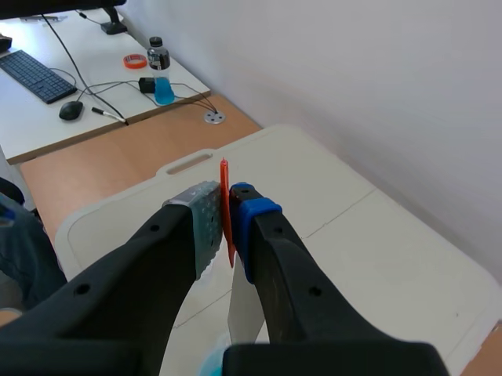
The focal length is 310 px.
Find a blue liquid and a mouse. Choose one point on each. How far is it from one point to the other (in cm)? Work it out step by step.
Blue liquid: at (165, 95), depth ≈ 111.0 cm
Mouse: at (70, 111), depth ≈ 101.3 cm
Offset in the image plane ≈ 29.8 cm
Depth offset = 111.0 − 101.3 = 9.7 cm
Total distance = √(offset in the image plane² + depth offset²) = √(29.8² + 9.7²) = 31.3 cm
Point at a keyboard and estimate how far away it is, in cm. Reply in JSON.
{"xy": [51, 88], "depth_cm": 110.7}
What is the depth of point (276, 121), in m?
1.004
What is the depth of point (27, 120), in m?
1.001
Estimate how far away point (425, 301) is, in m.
0.469
